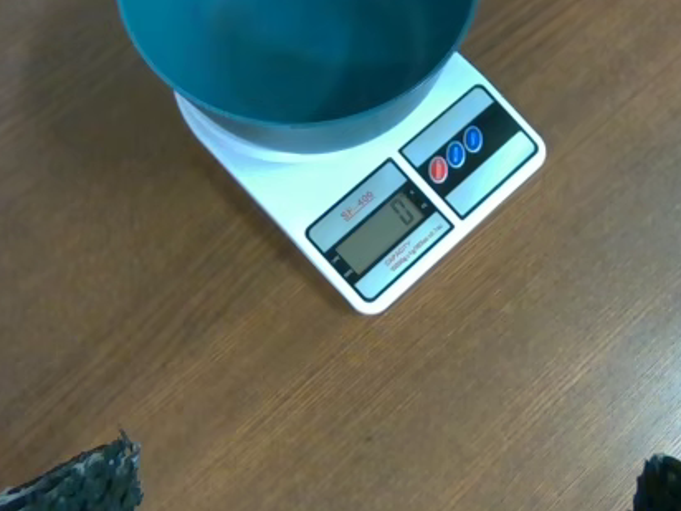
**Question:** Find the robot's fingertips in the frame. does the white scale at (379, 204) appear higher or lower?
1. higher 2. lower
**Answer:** 1

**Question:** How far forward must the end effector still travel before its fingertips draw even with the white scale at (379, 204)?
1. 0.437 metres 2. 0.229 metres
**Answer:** 2

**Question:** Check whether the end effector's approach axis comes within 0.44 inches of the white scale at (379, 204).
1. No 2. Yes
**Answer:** 1

